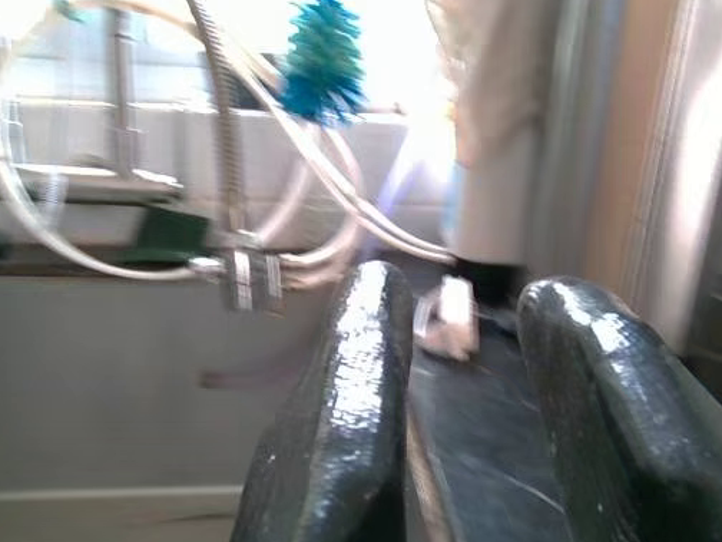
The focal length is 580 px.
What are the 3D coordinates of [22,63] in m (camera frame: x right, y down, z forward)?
(-0.287, -0.175, 0.505)

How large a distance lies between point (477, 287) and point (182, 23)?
300 mm

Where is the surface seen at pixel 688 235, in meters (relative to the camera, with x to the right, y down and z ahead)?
(0.181, -0.019, 0.306)

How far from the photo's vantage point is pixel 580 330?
74 millimetres

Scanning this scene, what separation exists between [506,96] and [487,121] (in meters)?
0.020

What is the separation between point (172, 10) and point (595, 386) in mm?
467

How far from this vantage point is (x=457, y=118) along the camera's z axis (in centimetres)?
38.9

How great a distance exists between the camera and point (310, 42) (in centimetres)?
36.5

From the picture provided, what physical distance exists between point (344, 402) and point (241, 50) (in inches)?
15.67

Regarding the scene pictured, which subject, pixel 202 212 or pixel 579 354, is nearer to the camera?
pixel 579 354

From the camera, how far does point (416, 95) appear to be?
0.511 metres

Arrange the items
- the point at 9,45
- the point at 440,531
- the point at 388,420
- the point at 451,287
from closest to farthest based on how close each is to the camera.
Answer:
1. the point at 388,420
2. the point at 440,531
3. the point at 451,287
4. the point at 9,45

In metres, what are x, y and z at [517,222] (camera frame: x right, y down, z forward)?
(0.109, -0.033, 0.392)

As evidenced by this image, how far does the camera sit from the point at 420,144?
505mm

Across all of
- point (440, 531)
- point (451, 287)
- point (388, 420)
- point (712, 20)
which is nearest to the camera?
point (388, 420)

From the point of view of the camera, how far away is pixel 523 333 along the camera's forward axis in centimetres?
9.4

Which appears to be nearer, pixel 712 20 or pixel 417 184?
pixel 712 20

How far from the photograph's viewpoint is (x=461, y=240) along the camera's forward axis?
42.6 cm

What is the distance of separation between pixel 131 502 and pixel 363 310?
1.873 feet

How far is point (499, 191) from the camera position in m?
0.403

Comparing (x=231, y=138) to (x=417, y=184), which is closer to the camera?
(x=231, y=138)

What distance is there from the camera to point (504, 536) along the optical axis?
0.605ft

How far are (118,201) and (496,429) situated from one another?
1.268 ft
